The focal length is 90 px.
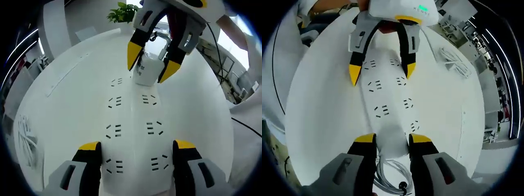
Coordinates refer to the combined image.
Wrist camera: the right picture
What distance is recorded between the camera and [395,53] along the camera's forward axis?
0.183 metres

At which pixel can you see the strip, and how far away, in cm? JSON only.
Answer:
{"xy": [391, 102], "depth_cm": 14.1}

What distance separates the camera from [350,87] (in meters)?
0.155

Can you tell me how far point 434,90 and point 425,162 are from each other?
0.209 m

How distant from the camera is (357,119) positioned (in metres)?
0.146

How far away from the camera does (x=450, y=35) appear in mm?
1789

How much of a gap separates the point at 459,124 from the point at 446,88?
149mm

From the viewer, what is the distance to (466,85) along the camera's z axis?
33.0cm

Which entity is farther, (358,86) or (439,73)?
(439,73)

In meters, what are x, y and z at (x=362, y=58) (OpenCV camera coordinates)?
(-0.045, -0.060, 0.116)

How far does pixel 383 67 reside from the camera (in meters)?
0.154

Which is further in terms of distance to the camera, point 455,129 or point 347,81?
point 455,129

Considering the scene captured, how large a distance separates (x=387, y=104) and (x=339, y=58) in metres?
0.156

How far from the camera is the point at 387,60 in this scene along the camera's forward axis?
6.31 inches

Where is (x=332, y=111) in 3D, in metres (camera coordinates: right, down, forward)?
(-0.114, 0.026, 0.133)

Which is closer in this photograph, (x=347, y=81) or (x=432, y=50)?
(x=347, y=81)

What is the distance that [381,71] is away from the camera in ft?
0.497

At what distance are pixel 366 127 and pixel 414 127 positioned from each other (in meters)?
0.087

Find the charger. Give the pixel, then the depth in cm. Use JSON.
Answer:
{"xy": [392, 145], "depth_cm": 9.1}
